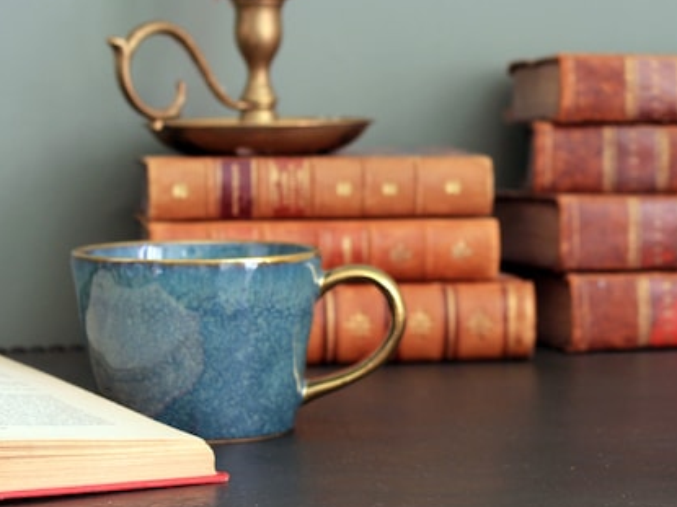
(1) Which is nearer to us in this shot, the brass candlestick at 250,101 or the blue ceramic mug at 214,330?
Solution: the blue ceramic mug
(2) Length of the blue ceramic mug at 214,330?
Solution: 11.9 centimeters
(3) Find the depth of the antique leather book at 669,232.
Solution: 104.2 centimeters
